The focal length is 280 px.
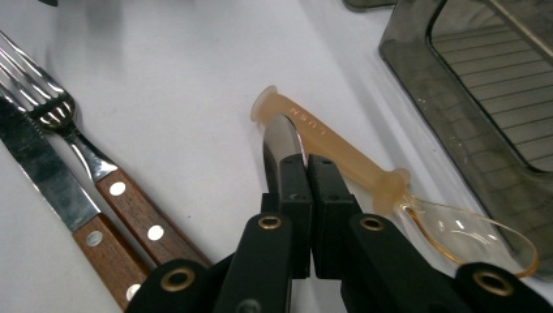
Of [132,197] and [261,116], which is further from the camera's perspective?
[261,116]

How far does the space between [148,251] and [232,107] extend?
8.3 centimetres

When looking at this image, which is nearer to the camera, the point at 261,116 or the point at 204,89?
the point at 261,116

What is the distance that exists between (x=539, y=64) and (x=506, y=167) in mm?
123

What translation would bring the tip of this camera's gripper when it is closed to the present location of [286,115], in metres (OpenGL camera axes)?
(-0.004, 0.024, -0.010)

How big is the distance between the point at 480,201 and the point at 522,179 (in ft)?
0.080

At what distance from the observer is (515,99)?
6.51 inches

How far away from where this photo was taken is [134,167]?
0.441 ft

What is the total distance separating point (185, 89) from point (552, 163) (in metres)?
0.195

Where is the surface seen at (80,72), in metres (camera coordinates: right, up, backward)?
(-0.114, 0.049, -0.164)

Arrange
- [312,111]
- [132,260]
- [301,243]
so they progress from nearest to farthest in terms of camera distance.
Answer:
[301,243], [132,260], [312,111]

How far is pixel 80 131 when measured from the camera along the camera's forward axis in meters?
0.143

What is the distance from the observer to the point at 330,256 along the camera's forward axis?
7.5 centimetres

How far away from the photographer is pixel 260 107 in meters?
0.133

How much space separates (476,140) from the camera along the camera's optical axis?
124 millimetres

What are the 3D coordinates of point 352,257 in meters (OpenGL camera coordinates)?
(0.018, -0.023, -0.065)

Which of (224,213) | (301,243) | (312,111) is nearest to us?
(301,243)

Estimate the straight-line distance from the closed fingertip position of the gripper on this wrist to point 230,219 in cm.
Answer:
3.8

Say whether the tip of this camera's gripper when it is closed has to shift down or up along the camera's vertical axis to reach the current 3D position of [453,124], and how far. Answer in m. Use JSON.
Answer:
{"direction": "up", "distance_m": 0.022}

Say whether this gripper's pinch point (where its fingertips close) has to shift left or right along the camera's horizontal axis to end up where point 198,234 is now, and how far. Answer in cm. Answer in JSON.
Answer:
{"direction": "left", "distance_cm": 4.2}

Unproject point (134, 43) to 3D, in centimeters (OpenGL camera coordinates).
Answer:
(-8.9, 7.1, -17.8)

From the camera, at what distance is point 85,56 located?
17.0 cm

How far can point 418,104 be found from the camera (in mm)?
156

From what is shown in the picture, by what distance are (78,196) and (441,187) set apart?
0.164 metres

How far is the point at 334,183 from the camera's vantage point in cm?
8.1
